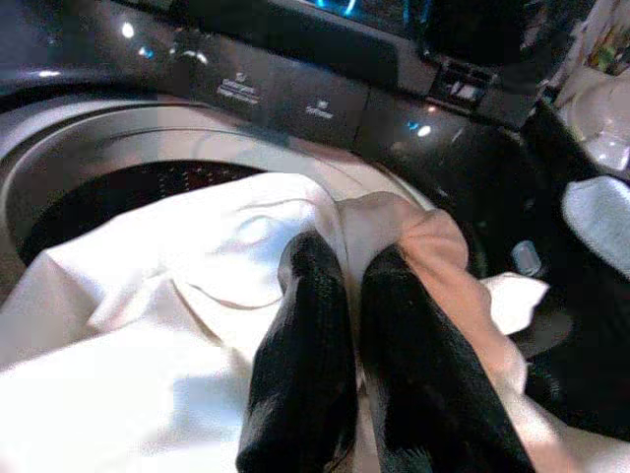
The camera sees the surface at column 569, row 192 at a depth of 28.1 cm.
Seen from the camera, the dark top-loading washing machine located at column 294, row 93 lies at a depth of 41.8 cm.
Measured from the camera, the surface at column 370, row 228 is 10.0 cm away.
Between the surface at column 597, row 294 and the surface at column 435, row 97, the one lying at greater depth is the surface at column 435, row 97.
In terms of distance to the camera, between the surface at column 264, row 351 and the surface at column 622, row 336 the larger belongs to the surface at column 622, row 336.
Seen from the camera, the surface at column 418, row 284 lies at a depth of 7.4 cm.
